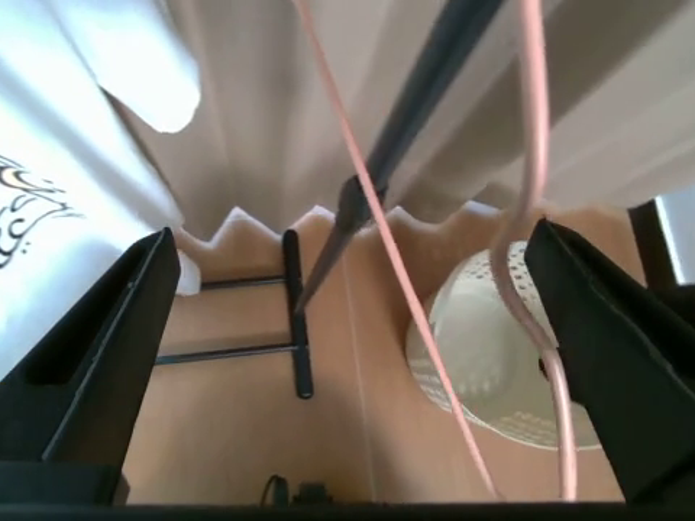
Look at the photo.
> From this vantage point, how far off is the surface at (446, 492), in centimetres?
108.3 cm
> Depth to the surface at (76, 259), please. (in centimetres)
57.3 cm
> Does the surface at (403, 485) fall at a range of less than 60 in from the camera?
yes
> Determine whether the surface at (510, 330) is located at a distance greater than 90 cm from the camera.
yes
